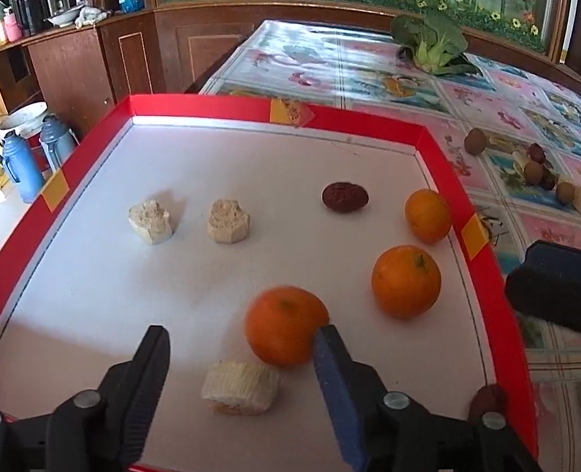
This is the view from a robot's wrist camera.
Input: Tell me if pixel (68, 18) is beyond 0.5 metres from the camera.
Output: yes
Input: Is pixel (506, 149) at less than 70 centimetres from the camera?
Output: yes
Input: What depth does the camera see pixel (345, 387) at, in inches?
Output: It's about 3 inches away.
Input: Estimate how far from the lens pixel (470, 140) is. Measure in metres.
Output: It's roughly 0.29 metres from the lens.
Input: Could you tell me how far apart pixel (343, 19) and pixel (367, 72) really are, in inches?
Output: Estimated: 36 inches.
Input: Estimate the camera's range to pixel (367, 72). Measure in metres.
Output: Approximately 0.43 metres.
